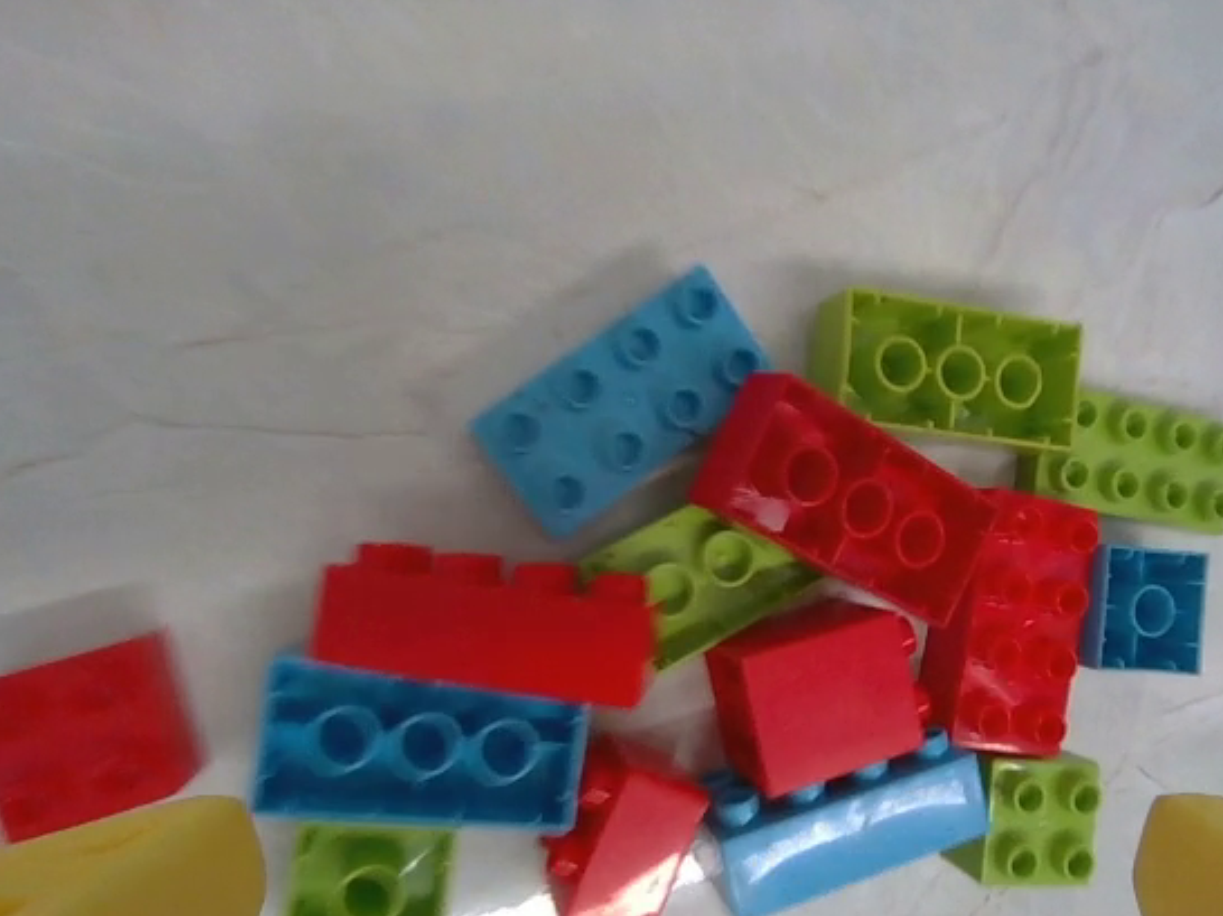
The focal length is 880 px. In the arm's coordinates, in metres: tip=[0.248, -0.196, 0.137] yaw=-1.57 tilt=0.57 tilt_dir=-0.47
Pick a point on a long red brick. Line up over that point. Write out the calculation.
Long red brick: at (484, 621)
Going straight down, the gripper lands at: (582, 719)
Offset right in the picture ≈ -0.017 m
Offset up in the picture ≈ 0.019 m
Picture right, in the arm's axes = (cos(yaw), sin(yaw)) = (cos(-1.57), sin(-1.57)) = (0.001, -1.000)
Picture up, in the arm's axes = (-sin(yaw), cos(yaw)) = (1.000, 0.001)
Move = offset right × picture right + offset up × picture up = -0.017 × (0.001, -1.000) + 0.019 × (1.000, 0.001) = (0.019, 0.017) m
New position = tip + move = (0.248, -0.196) + (0.019, 0.017) = (0.267, -0.179) m
Length of the move = √(0.019² + 0.017²) = 0.025 m
Lined up already (within 0.02 m)? 0.025 ≥ 0.02, so no
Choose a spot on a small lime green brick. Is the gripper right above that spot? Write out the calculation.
Small lime green brick: at (1040, 818)
Going straight down, the gripper lands at: (582, 719)
Offset right in the picture ≈ 0.119 m
Offset up in the picture ≈ -0.036 m
Picture right, in the arm's axes = (cos(yaw), sin(yaw)) = (cos(-1.57), sin(-1.57)) = (0.001, -1.000)
Picture up, in the arm's axes = (-sin(yaw), cos(yaw)) = (1.000, 0.001)
Move = offset right × picture right + offset up × picture up = 0.119 × (0.001, -1.000) + (-0.036) × (1.000, 0.001) = (-0.036, -0.119) m
New position = tip + move = (0.248, -0.196) + (-0.036, -0.119) = (0.212, -0.315) m
Length of the move = √((-0.036)² + (-0.119)²) = 0.124 m
Lined up (within 0.02 m)? 0.124 ≥ 0.02, so no
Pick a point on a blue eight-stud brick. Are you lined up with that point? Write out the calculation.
Blue eight-stud brick: at (617, 397)
Going straight down, the gripper lands at: (582, 719)
Offset right in the picture ≈ 0.011 m
Offset up in the picture ≈ 0.065 m
Picture right, in the arm's axes = (cos(yaw), sin(yaw)) = (cos(-1.57), sin(-1.57)) = (0.001, -1.000)
Picture up, in the arm's axes = (-sin(yaw), cos(yaw)) = (1.000, 0.001)
Move = offset right × picture right + offset up × picture up = 0.011 × (0.001, -1.000) + 0.065 × (1.000, 0.001) = (0.065, -0.011) m
New position = tip + move = (0.248, -0.196) + (0.065, -0.011) = (0.313, -0.207) m
Length of the move = √(0.065² + (-0.011)²) = 0.066 m
Lined up (within 0.02 m)? 0.066 ≥ 0.02, so no
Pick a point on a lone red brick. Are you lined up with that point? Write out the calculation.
Lone red brick: at (79, 735)
Going straight down, the gripper lands at: (582, 719)
Offset right in the picture ≈ -0.091 m
Offset up in the picture ≈ -0.003 m
Picture right, in the arm's axes = (cos(yaw), sin(yaw)) = (cos(-1.57), sin(-1.57)) = (0.001, -1.000)
Picture up, in the arm's axes = (-sin(yaw), cos(yaw)) = (1.000, 0.001)
Move = offset right × picture right + offset up × picture up = -0.091 × (0.001, -1.000) + (-0.003) × (1.000, 0.001) = (-0.003, 0.091) m
New position = tip + move = (0.248, -0.196) + (-0.003, 0.091) = (0.245, -0.105) m
Length of the move = √((-0.003)² + 0.091²) = 0.091 m
Lined up (within 0.02 m)? 0.091 ≥ 0.02, so no
